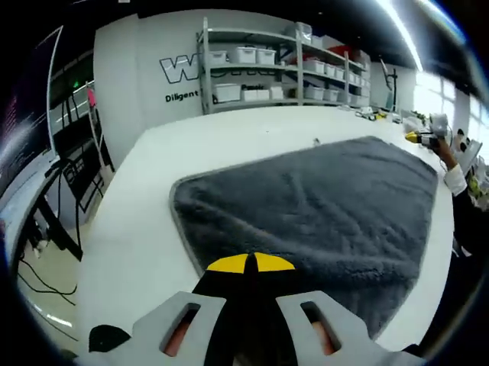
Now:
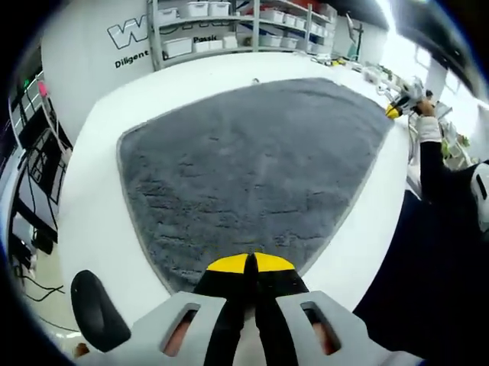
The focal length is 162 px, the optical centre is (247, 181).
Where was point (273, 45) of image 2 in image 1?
[316, 98]
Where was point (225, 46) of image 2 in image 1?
[271, 96]
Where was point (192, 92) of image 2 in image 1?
[253, 146]
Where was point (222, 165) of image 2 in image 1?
[303, 240]
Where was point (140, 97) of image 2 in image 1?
[196, 141]
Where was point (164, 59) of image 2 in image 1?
[214, 102]
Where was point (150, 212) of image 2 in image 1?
hidden
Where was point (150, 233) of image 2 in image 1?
hidden
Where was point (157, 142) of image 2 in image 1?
[222, 199]
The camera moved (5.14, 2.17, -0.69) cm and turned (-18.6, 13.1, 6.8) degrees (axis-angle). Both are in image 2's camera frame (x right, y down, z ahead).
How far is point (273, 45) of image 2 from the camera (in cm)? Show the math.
Match in image 1: (316, 98)
Lens distortion: too large to triangulate
Estimated depth ≈ 217.9 cm
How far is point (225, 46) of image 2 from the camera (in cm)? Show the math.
Match in image 1: (271, 96)
Lens distortion: too large to triangulate
Estimated depth ≈ 186.0 cm
